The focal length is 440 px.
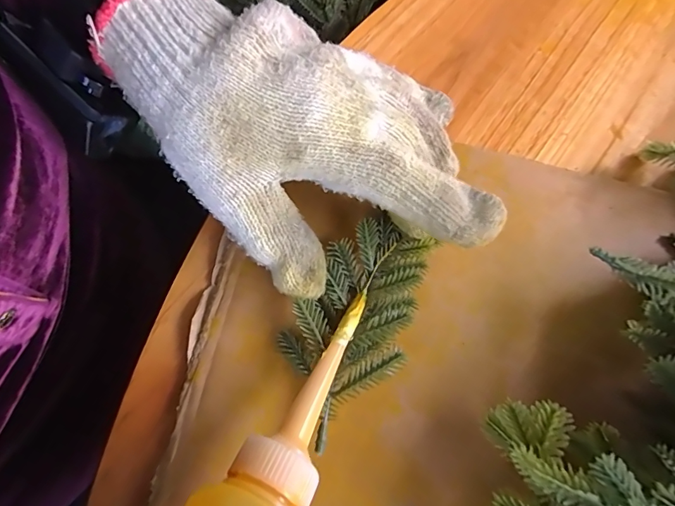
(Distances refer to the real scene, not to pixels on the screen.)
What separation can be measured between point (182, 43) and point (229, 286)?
107 mm

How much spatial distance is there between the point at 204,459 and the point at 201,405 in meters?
0.022

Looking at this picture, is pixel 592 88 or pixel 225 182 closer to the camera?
pixel 225 182

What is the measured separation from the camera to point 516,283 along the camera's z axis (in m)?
0.229

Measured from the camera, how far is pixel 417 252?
0.705 feet

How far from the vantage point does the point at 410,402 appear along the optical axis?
0.660 feet

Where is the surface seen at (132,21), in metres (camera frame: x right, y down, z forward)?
(-0.084, -0.094, 0.173)

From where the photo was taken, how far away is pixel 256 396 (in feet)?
0.629

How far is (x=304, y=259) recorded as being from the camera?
193mm

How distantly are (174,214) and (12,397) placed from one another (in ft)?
0.724

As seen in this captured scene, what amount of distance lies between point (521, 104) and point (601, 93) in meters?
0.054

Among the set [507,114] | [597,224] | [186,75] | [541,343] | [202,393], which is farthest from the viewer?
[507,114]

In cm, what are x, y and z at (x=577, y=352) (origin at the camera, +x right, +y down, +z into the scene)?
(11.3, 4.7, 22.1)

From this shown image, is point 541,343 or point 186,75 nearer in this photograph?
point 186,75

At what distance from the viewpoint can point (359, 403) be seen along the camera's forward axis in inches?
7.71

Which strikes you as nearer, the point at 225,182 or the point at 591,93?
the point at 225,182

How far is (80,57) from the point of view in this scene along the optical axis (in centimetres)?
18.5

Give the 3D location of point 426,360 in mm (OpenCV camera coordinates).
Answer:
(41, 50, 209)

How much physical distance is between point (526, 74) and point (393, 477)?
244 mm

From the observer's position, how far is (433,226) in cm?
18.3

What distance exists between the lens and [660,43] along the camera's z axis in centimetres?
30.7

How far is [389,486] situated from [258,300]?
9.7cm

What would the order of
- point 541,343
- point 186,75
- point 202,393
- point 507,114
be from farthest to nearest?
point 507,114
point 541,343
point 202,393
point 186,75
